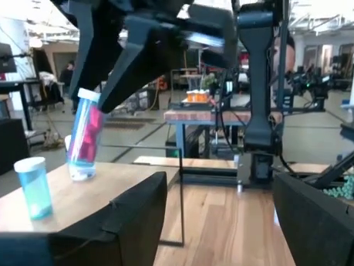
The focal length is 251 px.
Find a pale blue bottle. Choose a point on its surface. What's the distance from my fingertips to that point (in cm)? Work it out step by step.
Where the fingertips would meet: pixel (225, 185), depth ~ 11.0 cm
Pale blue bottle: pixel (33, 185), depth ~ 26.2 cm
Ahead = object depth - fingertip depth = 26.2 - 11.0 = 15.2 cm
Right of the fingertips ~ -18.9 cm
Down from the fingertips ~ 2.8 cm
Distance = sqrt(ahead**2 + right**2 + down**2) = sqrt(15.2**2 + (-18.9)**2 + 2.8**2) = 24.4 cm
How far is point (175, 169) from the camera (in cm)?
39.4
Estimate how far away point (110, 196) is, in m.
0.312
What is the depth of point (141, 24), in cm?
18.7
